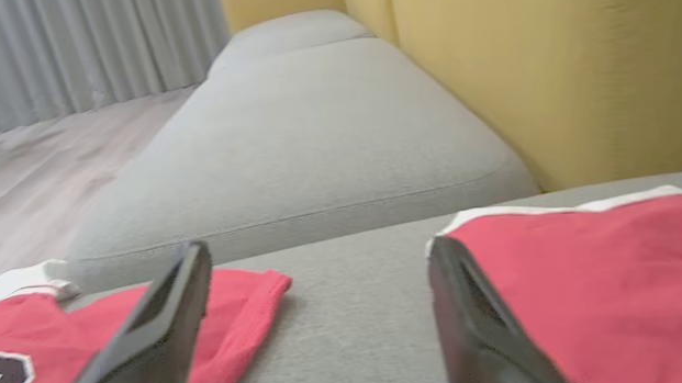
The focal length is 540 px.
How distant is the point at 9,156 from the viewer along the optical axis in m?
2.712

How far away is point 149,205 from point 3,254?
46.21 inches

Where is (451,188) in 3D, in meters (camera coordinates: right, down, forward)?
(0.116, -0.003, 0.580)

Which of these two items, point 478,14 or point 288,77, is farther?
point 288,77

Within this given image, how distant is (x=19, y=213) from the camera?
5.998 feet

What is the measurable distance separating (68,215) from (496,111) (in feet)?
4.744

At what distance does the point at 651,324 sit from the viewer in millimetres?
220

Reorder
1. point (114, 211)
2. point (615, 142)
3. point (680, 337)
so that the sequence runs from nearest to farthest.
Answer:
1. point (680, 337)
2. point (615, 142)
3. point (114, 211)

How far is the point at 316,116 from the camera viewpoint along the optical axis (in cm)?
78.3

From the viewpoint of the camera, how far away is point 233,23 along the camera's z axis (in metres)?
2.748

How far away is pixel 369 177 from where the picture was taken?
0.596 metres

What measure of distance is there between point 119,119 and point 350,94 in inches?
97.00

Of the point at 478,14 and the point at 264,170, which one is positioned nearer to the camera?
the point at 264,170

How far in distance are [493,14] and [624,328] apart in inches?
23.73

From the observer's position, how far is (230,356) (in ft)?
0.888

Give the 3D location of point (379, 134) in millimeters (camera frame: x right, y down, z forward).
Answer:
(46, -70, 673)

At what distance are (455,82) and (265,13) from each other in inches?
76.56

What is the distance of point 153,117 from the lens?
2.853m

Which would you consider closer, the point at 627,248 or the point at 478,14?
the point at 627,248

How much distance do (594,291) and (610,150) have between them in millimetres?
372

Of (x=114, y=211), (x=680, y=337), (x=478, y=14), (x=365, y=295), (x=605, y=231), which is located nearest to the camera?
(x=680, y=337)

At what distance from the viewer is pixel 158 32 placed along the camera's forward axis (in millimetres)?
3422

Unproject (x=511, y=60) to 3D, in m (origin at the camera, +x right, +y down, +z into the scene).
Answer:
(0.216, -0.166, 0.711)
